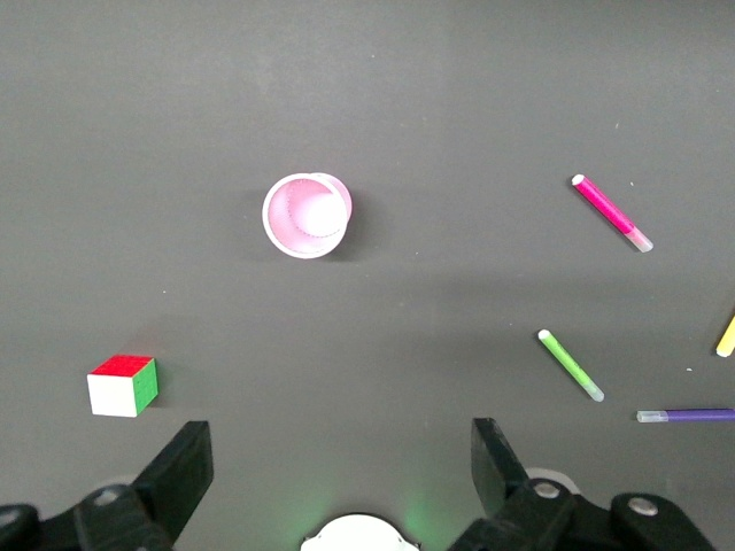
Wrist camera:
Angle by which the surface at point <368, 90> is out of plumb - 90°
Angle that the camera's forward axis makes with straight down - 15°
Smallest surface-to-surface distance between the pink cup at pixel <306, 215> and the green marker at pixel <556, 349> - 28.5 centimeters
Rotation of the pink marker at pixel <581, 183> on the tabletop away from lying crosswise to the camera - 41°
